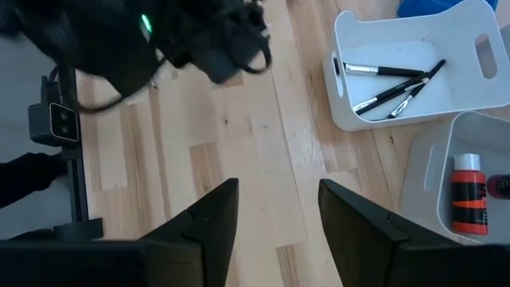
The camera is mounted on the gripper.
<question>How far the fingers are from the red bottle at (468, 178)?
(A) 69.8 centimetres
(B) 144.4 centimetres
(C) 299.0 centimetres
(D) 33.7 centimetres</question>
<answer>D</answer>
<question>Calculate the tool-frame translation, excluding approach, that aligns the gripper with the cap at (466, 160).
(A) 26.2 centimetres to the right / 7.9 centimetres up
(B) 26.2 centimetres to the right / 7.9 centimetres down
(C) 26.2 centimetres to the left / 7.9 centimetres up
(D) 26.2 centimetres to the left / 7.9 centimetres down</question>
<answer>B</answer>
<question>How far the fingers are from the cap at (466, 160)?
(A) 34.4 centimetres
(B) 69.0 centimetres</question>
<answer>A</answer>
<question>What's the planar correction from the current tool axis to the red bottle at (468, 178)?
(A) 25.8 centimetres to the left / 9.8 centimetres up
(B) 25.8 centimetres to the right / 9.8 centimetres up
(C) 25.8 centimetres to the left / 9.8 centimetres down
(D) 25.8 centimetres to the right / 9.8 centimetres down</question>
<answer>D</answer>
